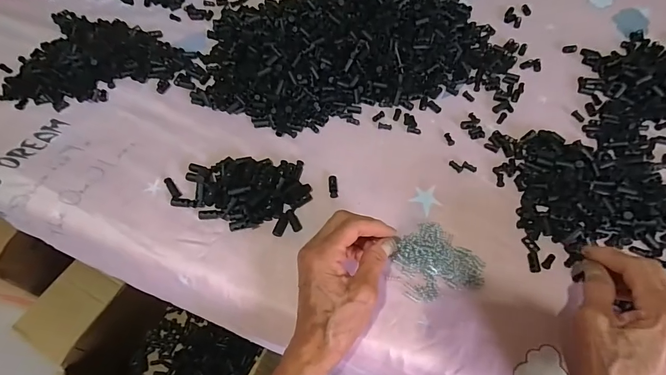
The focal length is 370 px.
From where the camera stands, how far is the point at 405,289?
1.147 feet

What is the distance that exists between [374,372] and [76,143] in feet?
1.408

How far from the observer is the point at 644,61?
0.499 meters

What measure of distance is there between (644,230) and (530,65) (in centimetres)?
26.5

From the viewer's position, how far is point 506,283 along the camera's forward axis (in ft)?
1.157

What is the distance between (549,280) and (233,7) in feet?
1.918

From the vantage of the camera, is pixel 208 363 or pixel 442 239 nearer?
pixel 442 239

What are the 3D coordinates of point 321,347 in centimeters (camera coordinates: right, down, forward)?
(-0.8, 12.3, 28.3)

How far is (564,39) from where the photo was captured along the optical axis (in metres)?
0.553

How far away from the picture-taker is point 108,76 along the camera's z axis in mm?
502

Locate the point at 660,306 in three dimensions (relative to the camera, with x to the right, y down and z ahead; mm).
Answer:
(229, 83, 258)

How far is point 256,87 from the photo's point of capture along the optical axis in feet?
1.515

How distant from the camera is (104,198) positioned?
0.399 m

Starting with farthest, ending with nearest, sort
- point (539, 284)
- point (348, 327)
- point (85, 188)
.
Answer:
point (85, 188) > point (539, 284) > point (348, 327)

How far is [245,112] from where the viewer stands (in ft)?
1.526

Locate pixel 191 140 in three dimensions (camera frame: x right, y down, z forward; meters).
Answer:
(-0.170, -0.057, 0.443)

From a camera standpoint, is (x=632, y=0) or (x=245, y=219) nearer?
(x=245, y=219)

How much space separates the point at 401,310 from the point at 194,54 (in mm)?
443

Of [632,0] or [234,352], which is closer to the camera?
[632,0]

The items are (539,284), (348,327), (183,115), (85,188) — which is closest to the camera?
(348,327)

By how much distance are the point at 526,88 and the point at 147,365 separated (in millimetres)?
894

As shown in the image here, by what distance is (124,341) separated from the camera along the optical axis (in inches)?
27.18

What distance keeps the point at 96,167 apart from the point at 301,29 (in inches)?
11.97
